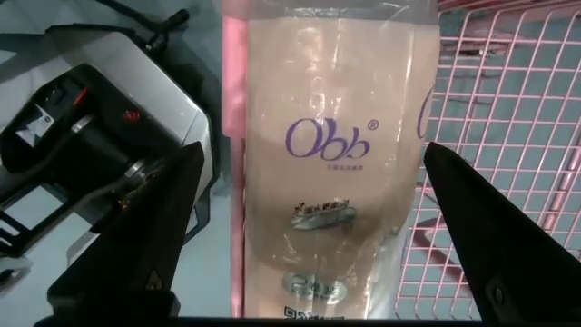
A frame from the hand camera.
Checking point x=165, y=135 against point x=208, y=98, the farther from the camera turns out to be point x=208, y=98.
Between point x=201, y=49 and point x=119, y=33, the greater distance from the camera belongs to point x=201, y=49.
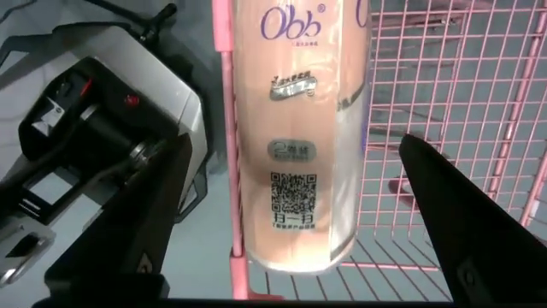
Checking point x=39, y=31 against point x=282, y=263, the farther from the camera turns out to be point x=39, y=31.
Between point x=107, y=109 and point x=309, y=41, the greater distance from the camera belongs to point x=107, y=109.
